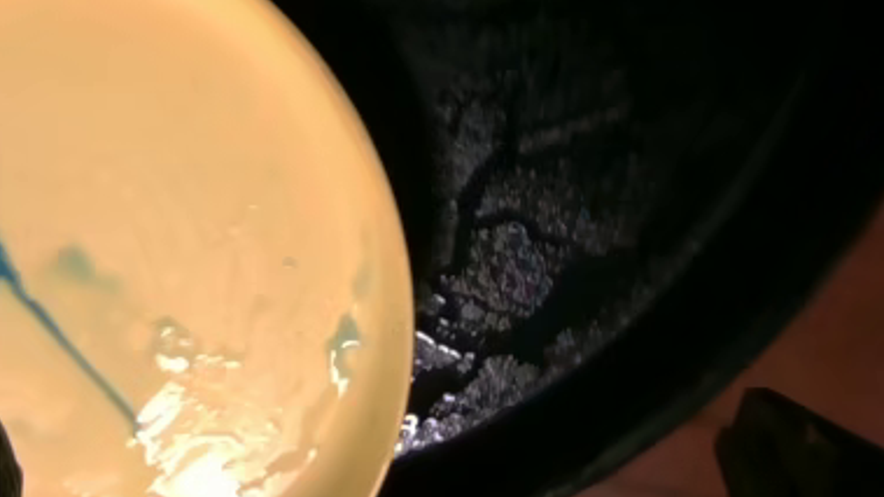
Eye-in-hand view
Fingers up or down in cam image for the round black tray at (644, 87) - up
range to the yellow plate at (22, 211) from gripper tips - 123 mm
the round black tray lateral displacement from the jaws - right: 63 mm
